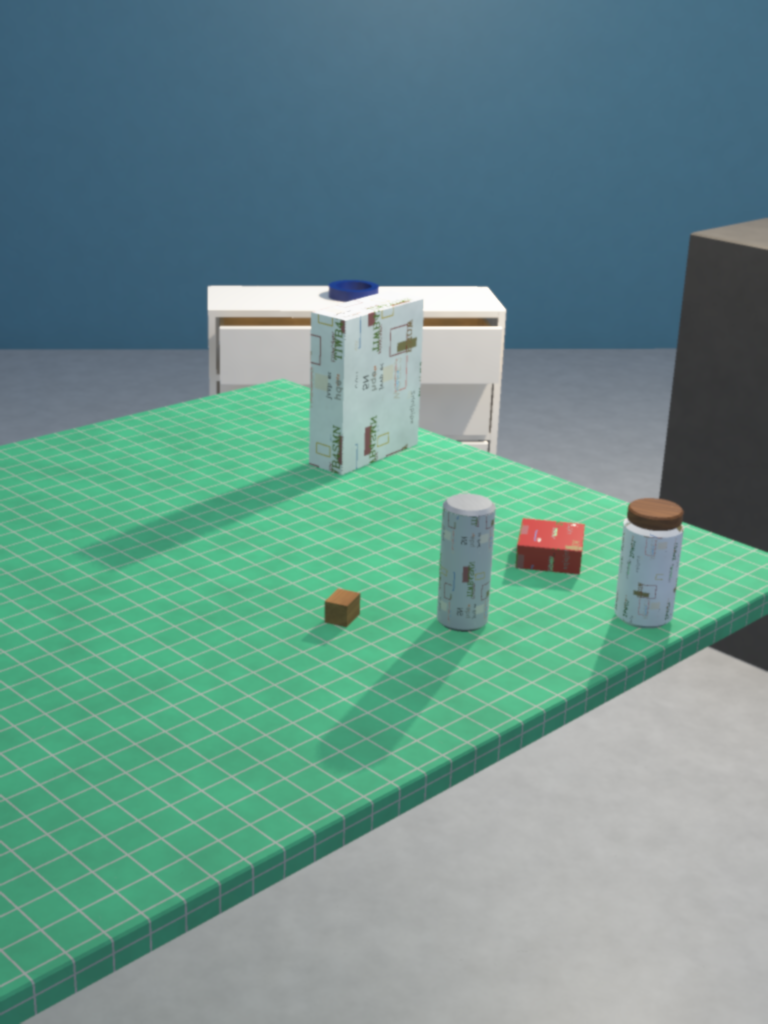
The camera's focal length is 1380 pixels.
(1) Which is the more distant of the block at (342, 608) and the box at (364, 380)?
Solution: The box.
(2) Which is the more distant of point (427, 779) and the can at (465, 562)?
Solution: The can at (465, 562).
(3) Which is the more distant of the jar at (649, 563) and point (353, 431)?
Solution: Point (353, 431).
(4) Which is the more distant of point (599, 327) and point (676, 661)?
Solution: Point (599, 327).
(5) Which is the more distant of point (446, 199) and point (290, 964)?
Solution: Point (446, 199).
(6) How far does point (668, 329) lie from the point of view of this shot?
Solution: 17.0 ft.
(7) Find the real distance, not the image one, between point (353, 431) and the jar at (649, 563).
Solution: 1.8 ft.
